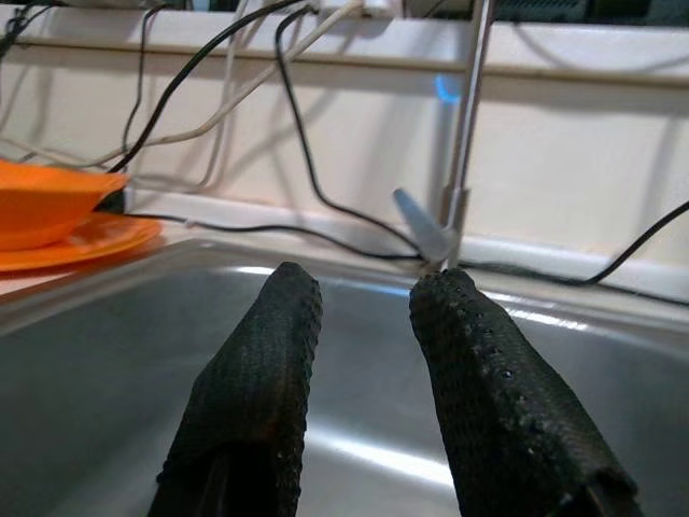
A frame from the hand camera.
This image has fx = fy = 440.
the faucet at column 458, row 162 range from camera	0.394 m
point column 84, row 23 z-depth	0.510 m
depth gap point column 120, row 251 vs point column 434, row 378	0.297 m
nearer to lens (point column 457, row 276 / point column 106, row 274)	point column 457, row 276
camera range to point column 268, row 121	0.502 m
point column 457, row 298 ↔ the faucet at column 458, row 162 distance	0.334 m
